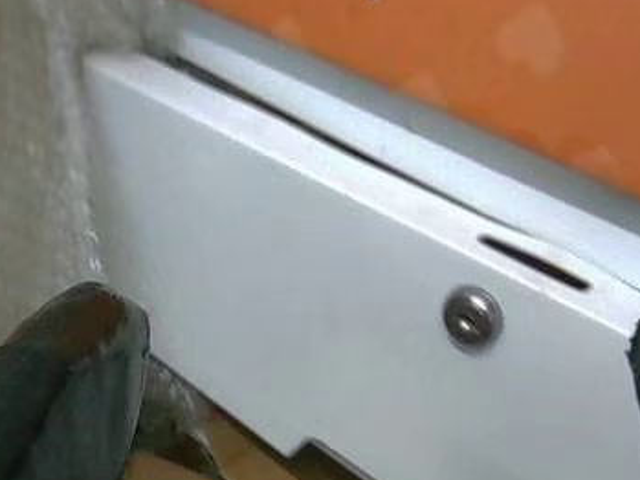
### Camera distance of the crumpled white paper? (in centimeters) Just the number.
not in frame

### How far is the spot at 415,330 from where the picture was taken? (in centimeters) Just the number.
25.9

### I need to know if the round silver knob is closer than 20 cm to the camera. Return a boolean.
false

